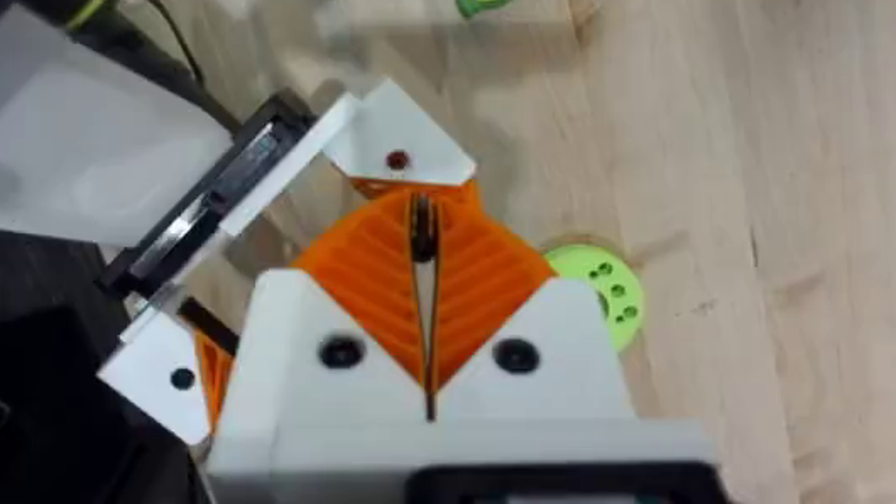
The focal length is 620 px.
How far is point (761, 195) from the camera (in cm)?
44.0
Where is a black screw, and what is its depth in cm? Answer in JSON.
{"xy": [514, 350], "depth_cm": 12.1}
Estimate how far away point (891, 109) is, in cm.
42.7
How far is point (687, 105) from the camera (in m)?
0.424
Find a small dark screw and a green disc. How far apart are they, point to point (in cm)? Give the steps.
Small dark screw: pixel (398, 159), depth ≈ 25.6 cm
Green disc: pixel (582, 261), depth ≈ 42.9 cm
Difference across the image ≈ 13.9 cm
Depth difference = 42.9 − 25.6 = 17.3 cm
Total distance = √(difference across the image² + depth difference²) = √(13.9² + 17.3²) = 22.2 cm
